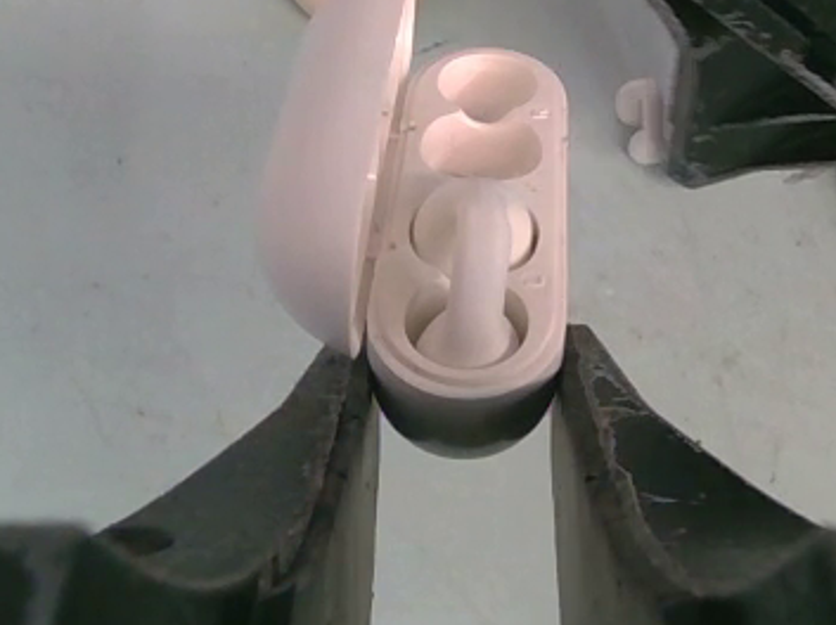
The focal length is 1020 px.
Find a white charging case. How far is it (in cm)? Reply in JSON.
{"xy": [384, 138], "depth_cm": 12.8}
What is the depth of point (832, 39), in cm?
22.5
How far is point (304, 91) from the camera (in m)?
0.13
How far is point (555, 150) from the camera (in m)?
0.14
